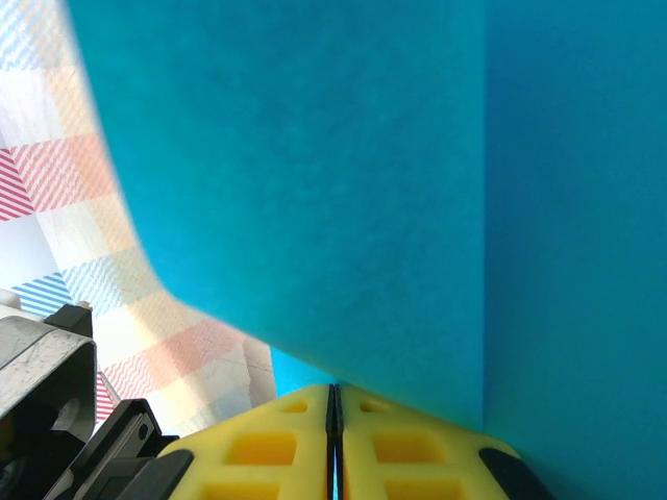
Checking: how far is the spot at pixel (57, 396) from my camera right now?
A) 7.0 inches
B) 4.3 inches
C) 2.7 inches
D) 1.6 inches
B
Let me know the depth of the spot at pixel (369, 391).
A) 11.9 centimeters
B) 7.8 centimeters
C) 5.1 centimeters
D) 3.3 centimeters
B
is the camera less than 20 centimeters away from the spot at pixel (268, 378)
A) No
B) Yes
B
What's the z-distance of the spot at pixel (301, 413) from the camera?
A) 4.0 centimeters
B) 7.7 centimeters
B
